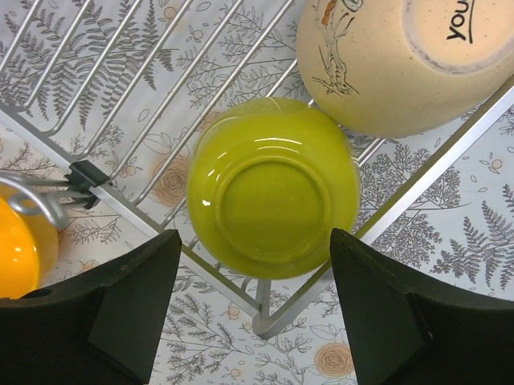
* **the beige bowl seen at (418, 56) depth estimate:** 12.5 centimeters
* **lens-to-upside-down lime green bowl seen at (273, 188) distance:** 15.5 centimeters
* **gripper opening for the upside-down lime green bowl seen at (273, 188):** 9.0 centimeters
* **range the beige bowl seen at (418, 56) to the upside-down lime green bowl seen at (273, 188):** 8.2 centimeters
